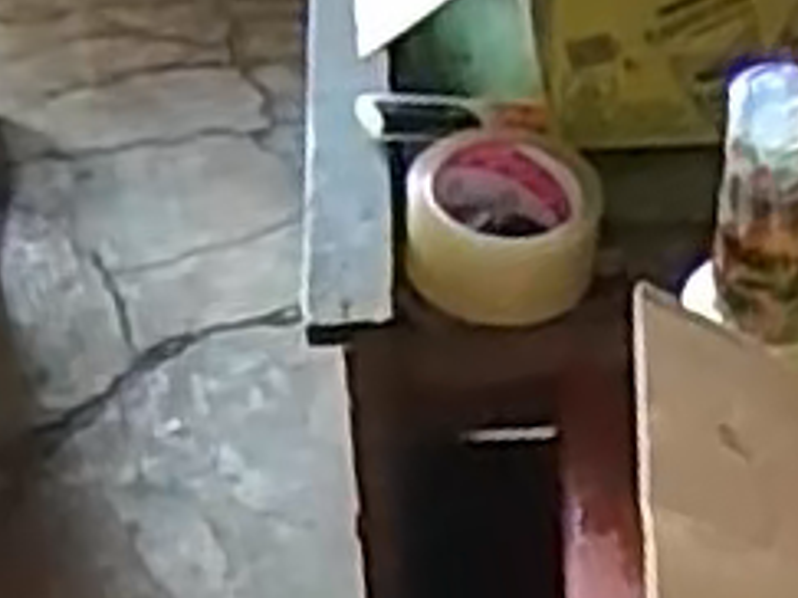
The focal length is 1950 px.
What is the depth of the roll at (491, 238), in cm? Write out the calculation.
Edge pixels: (503, 126), (503, 328)
True span ≈ 10.5 cm
Span in pixels = 328 - 126 = 202 px
Distance = focal length · true span / span in pixels = 1950 · 10.5 / 202 = 101.4 cm
